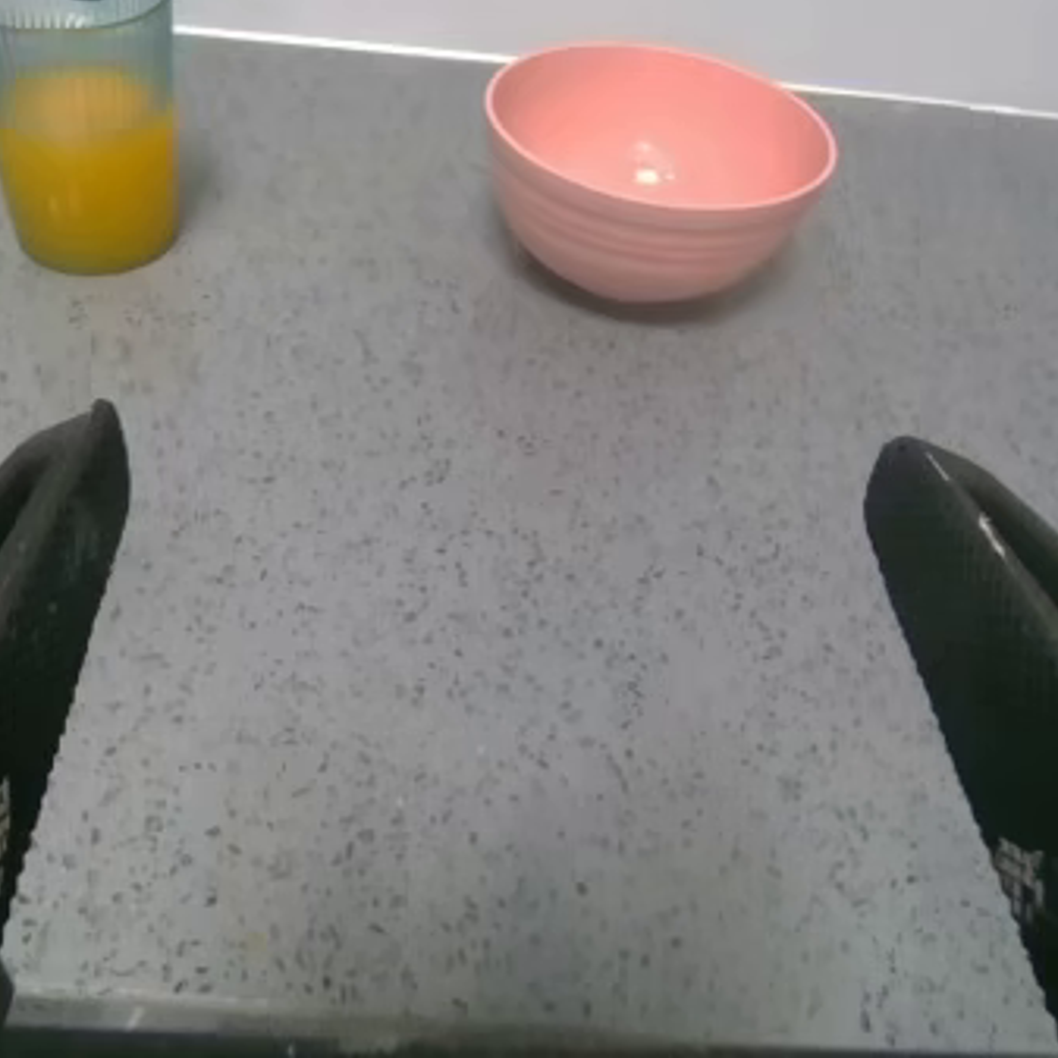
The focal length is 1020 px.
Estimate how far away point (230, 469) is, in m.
0.388
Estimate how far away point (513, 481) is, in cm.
39.2
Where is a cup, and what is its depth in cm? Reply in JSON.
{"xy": [108, 32], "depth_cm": 39.4}
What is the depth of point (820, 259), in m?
0.517
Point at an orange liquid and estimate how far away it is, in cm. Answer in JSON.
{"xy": [80, 133], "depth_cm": 41.6}
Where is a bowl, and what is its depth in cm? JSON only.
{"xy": [663, 158], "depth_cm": 50.9}
